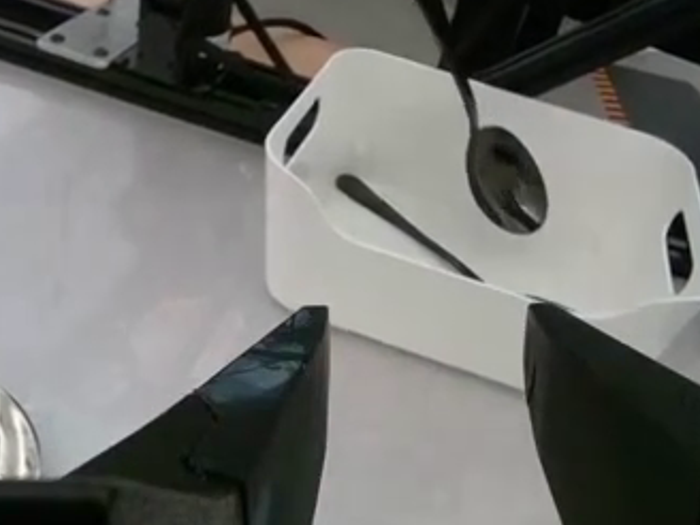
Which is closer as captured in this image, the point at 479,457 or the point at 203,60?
the point at 479,457

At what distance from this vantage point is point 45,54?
439 mm

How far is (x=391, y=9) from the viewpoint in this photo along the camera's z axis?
269.1cm

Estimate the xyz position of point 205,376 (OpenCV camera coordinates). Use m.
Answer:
(-0.063, 0.050, 0.307)

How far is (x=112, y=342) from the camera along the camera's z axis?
12.24 inches

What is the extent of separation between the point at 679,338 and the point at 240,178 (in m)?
0.265

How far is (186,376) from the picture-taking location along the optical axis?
1.002ft

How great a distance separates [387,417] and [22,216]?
212 millimetres

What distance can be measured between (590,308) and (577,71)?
126mm

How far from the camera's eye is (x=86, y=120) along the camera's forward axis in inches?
16.79

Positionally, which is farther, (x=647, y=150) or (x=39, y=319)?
(x=647, y=150)

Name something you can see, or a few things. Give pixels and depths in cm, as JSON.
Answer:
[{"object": "black spoon", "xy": [494, 152], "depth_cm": 37.5}]

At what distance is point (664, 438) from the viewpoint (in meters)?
0.065

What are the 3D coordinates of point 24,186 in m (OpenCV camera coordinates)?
(-0.176, -0.041, 0.372)

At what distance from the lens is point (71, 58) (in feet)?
1.436

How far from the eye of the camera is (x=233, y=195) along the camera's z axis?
1.317 ft

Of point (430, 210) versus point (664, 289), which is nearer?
point (664, 289)

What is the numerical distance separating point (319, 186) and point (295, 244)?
0.091 metres
